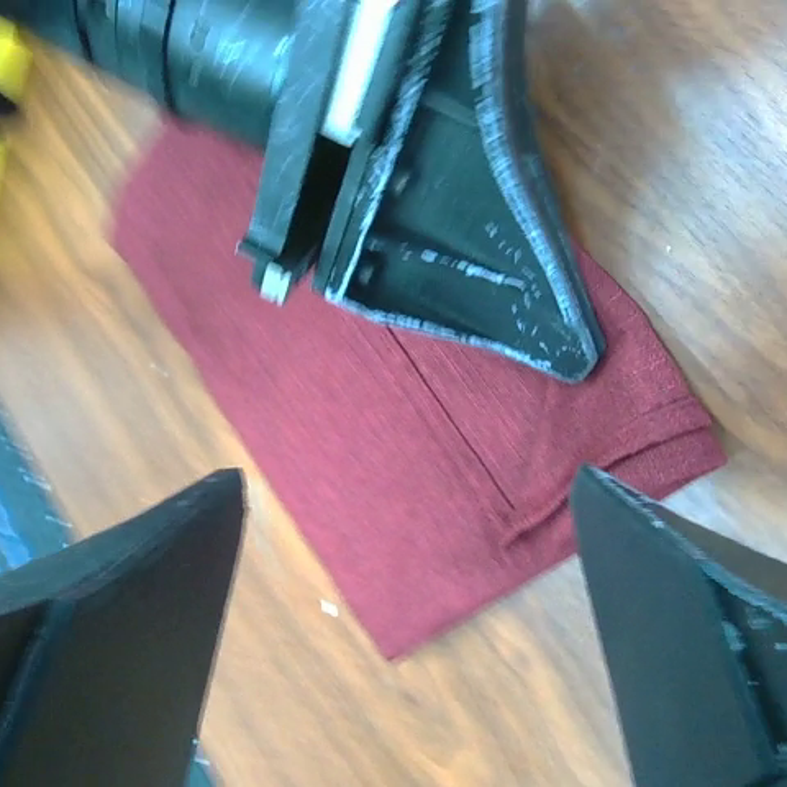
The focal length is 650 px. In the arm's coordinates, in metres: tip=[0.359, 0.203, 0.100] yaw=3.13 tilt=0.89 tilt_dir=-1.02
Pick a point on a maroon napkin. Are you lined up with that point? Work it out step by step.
Maroon napkin: pixel (423, 458)
Going straight down, the gripper lands at: (548, 421)
Error right in the picture ≈ -0.051 m
Error up in the picture ≈ -0.020 m
Picture right, in the arm's axes = (cos(yaw), sin(yaw)) = (cos(3.13), sin(3.13)) = (-1.000, 0.012)
Picture up, in the arm's axes = (-sin(yaw), cos(yaw)) = (-0.012, -1.000)
Move = error right × picture right + error up × picture up = -0.051 × (-1.000, 0.012) + (-0.020) × (-0.012, -1.000) = (0.051, 0.019) m
Goal = tip + move = (0.359, 0.203) + (0.051, 0.019) = (0.410, 0.222) m
Distance to move = √(0.051² + 0.019²) = 0.054 m
Lined up (within 0.02 m)? 0.054 ≥ 0.02, so no
